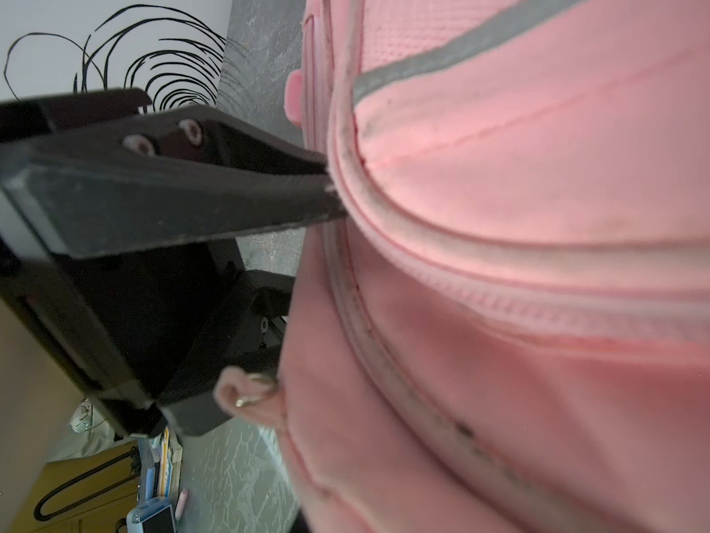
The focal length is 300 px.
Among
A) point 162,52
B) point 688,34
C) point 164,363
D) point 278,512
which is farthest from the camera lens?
point 162,52

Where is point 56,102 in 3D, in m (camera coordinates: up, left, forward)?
(0.043, 0.084, 0.081)

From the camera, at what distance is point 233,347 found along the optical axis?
0.10m

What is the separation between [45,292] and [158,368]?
1.48 inches

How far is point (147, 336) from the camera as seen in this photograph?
0.09m

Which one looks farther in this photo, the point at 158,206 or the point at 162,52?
the point at 162,52

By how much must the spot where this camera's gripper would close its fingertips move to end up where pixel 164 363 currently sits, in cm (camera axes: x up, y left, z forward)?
(2.0, 5.9, 0.1)

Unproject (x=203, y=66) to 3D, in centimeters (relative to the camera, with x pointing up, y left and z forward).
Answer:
(35.4, 28.7, 55.3)

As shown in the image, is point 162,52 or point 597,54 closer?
point 597,54

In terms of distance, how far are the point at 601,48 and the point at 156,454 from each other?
785 millimetres

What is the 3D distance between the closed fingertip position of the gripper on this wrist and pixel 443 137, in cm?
8.5

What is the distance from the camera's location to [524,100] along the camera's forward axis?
5.0 centimetres

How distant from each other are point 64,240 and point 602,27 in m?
0.10

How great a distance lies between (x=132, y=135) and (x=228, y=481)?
46.4 cm

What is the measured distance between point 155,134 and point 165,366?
0.07m

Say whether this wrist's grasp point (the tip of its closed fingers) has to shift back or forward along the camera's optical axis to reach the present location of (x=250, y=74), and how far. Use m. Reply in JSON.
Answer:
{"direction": "forward", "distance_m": 0.330}

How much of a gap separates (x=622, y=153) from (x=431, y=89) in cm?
3.2

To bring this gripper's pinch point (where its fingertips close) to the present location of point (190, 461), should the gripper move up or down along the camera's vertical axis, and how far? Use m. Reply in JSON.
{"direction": "down", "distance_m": 0.273}

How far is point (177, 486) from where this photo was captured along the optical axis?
0.55 metres

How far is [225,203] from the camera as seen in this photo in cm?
6.4

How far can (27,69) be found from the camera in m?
0.42

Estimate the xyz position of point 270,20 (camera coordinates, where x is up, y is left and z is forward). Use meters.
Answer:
(0.306, 0.113, 0.390)

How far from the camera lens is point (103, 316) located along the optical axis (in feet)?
0.24

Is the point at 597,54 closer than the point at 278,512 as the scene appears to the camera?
Yes

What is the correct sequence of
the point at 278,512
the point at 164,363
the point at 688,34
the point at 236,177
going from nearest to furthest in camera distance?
the point at 688,34 → the point at 236,177 → the point at 164,363 → the point at 278,512

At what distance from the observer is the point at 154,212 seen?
0.06 metres

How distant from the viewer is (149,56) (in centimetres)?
50.2
